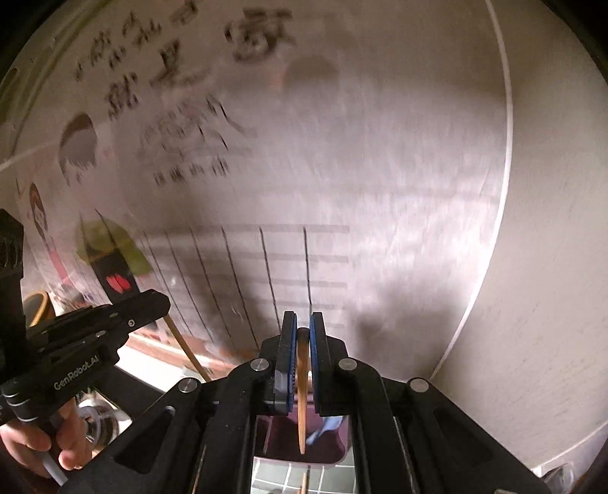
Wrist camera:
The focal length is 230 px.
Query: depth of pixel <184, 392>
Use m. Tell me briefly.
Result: 0.060 metres, roughly.
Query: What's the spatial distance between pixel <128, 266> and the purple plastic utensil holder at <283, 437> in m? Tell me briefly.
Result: About 0.332 metres.
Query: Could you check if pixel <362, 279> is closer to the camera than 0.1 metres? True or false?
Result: False.
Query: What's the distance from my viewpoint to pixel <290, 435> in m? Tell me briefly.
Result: Pixel <290, 435> sits about 0.240 metres away.
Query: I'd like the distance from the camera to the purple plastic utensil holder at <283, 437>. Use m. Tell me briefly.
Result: It's roughly 0.234 metres from the lens.
